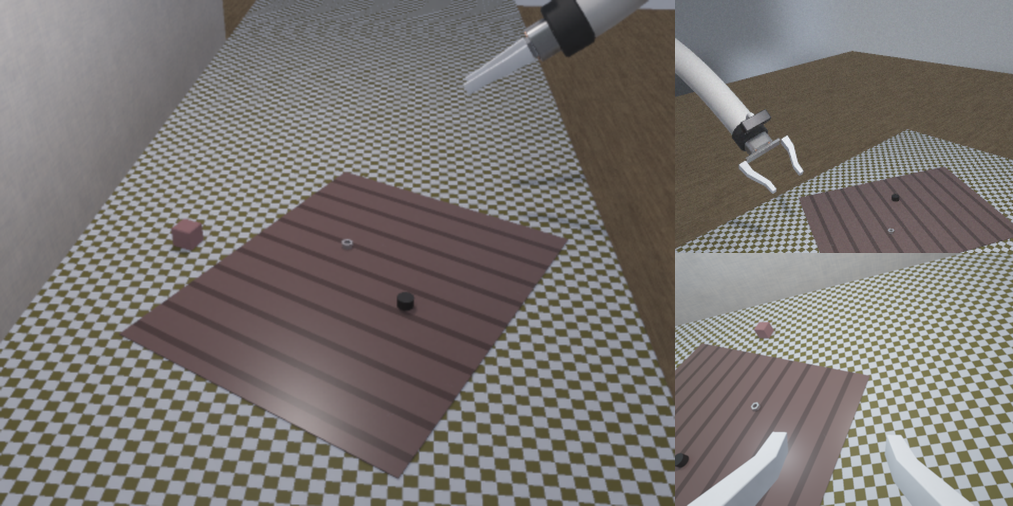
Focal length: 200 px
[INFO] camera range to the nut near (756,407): 0.345 metres
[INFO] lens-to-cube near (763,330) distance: 0.449 metres
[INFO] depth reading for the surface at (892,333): 0.403 metres
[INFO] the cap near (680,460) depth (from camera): 0.305 metres
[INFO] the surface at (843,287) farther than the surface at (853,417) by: 0.233 metres
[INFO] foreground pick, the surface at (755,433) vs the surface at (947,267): the surface at (755,433)
